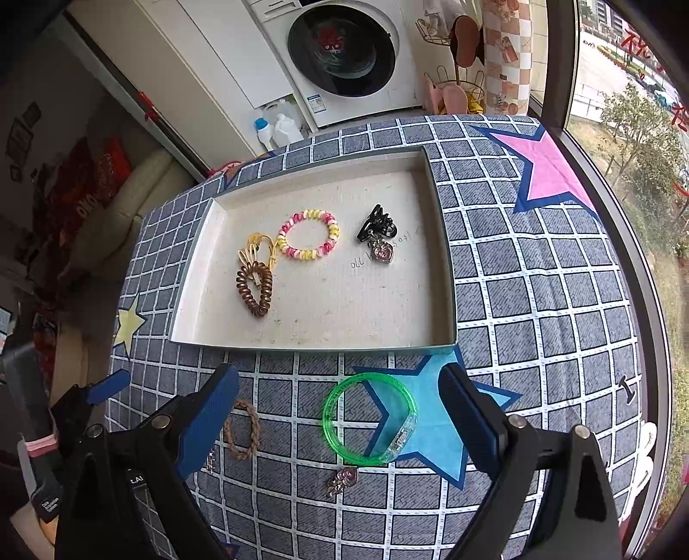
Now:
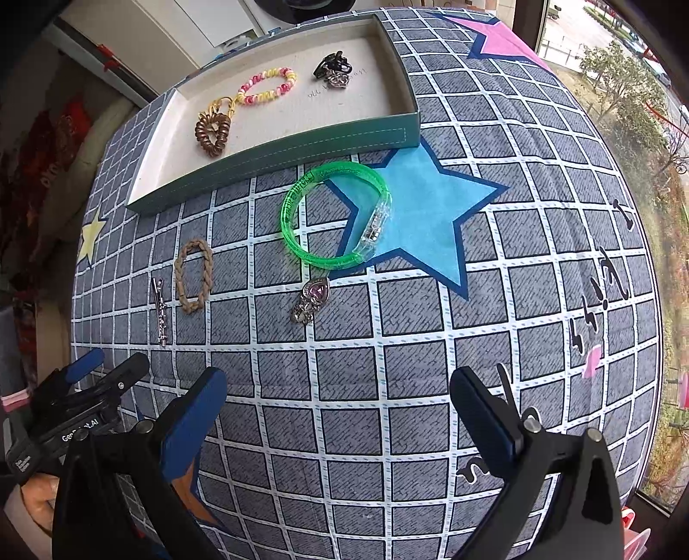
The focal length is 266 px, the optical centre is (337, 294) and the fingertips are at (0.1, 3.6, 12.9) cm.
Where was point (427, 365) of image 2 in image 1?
[422, 528]
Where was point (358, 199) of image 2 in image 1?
[390, 406]
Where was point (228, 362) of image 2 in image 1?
[271, 502]
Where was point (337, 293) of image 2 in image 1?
[364, 477]
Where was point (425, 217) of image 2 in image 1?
[443, 427]
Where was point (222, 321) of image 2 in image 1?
[268, 473]
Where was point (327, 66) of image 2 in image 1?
[371, 230]
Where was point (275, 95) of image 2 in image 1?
[318, 256]
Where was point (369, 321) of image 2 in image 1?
[385, 499]
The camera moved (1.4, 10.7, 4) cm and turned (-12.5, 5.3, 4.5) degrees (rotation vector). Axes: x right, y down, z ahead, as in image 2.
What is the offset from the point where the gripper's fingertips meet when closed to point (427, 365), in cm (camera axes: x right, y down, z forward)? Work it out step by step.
In image 1: (422, 528)
Lens distortion: too large to triangulate
Estimated depth ≈ 14.8 cm
Right of the camera ≈ 5.4 cm
Down from the camera ≈ 4.2 cm
From the fingertips = (right, down, depth) - fingertips = (5.4, 4.2, 14.8) - (0.1, 3.6, 12.9) = (5.3, 0.6, 1.9) cm
Between the fingers? no
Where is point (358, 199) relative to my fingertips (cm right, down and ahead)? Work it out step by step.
In image 1: (390, 406)
Lens distortion: too large to triangulate
Estimated depth ≈ 17.5 cm
Right of the camera ≈ 1.5 cm
Down from the camera ≈ -6.5 cm
From the fingertips = (right, down, depth) - fingertips = (1.5, -6.5, 17.5) - (0.1, 3.6, 12.9) = (1.4, -10.1, 4.6) cm
Between the fingers? no
